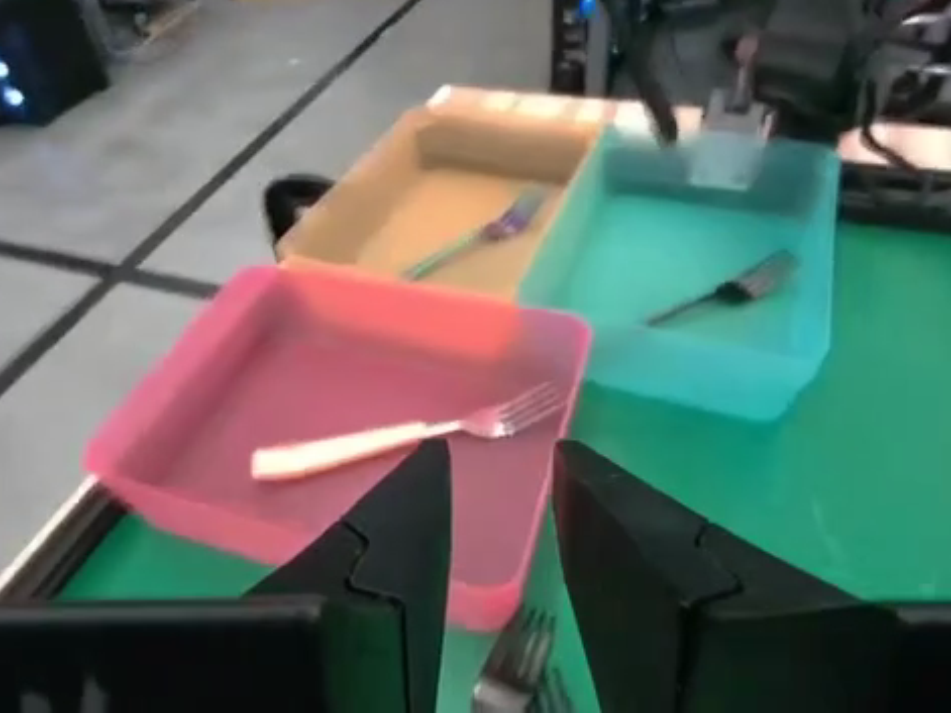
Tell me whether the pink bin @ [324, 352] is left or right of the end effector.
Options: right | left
left
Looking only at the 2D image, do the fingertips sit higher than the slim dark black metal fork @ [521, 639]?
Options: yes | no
yes
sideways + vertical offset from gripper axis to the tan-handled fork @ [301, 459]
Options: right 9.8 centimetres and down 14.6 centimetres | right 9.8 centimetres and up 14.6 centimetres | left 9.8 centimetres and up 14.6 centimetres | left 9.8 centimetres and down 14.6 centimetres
left 9.8 centimetres and down 14.6 centimetres
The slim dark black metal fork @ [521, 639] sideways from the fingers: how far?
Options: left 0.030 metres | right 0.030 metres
right 0.030 metres
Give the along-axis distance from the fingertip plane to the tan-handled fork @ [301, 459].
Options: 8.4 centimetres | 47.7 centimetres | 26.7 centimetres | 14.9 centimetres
26.7 centimetres
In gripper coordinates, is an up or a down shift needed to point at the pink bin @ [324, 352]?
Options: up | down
down
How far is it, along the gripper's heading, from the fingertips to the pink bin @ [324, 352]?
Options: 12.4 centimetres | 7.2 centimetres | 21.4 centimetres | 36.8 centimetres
36.8 centimetres
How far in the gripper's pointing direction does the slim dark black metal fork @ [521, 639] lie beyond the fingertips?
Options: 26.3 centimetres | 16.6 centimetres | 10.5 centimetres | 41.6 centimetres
16.6 centimetres
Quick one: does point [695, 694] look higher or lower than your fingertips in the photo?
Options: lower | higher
lower
